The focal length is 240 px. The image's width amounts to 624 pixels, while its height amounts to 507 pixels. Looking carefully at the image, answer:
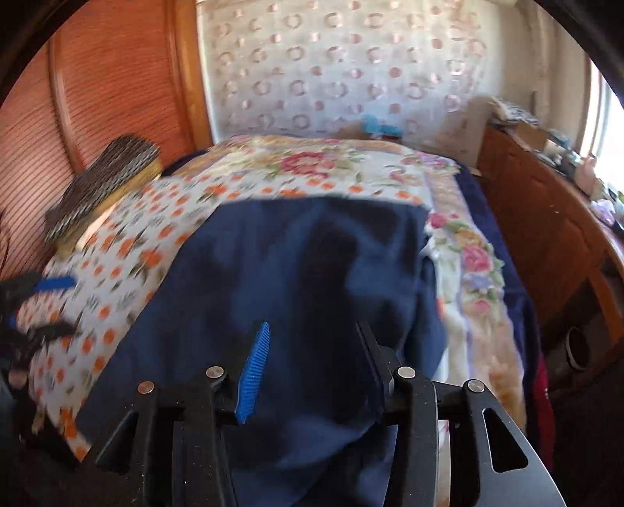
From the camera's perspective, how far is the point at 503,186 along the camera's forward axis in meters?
1.217

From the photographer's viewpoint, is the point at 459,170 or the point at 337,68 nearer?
the point at 459,170

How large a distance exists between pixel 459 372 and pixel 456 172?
108.7 cm

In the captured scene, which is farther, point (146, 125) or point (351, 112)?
point (351, 112)

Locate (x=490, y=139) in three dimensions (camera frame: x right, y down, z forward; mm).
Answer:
(1450, -1038, 1321)

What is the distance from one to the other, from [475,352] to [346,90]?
2004 mm

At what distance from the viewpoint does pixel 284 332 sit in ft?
0.610

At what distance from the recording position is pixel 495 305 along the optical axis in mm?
512

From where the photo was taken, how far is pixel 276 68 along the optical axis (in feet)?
5.029

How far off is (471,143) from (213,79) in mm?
2392

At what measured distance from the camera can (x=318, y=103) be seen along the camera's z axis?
5.624ft

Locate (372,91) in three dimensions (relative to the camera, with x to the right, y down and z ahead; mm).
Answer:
(521, -1440, 1534)

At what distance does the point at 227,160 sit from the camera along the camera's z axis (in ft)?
3.431

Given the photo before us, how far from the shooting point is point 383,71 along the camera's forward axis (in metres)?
1.380

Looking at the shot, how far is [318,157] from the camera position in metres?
1.106

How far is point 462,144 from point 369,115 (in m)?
0.843
